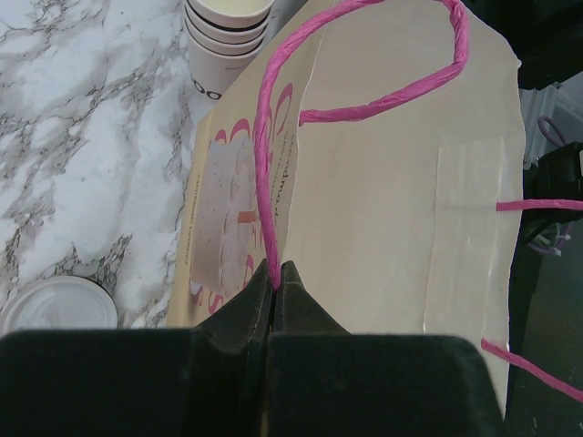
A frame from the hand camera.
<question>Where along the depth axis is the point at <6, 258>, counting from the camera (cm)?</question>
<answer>35 cm</answer>
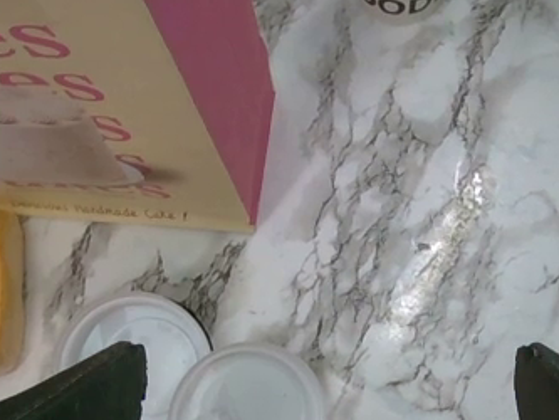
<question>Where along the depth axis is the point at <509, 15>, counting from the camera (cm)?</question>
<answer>48 cm</answer>
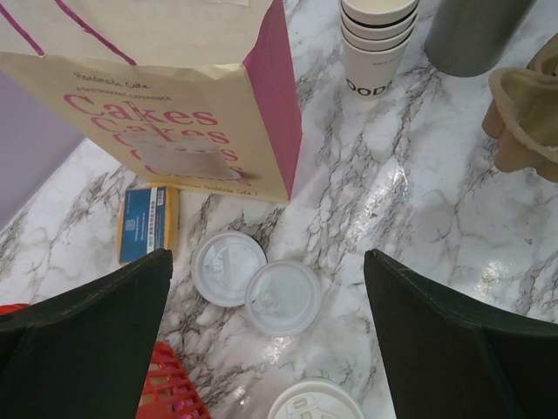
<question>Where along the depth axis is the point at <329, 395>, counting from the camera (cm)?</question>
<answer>28 cm</answer>
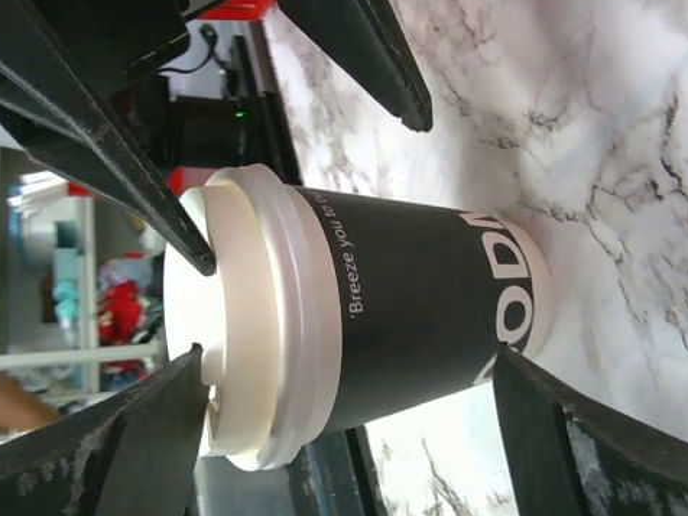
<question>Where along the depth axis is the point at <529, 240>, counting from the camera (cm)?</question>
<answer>21 cm</answer>
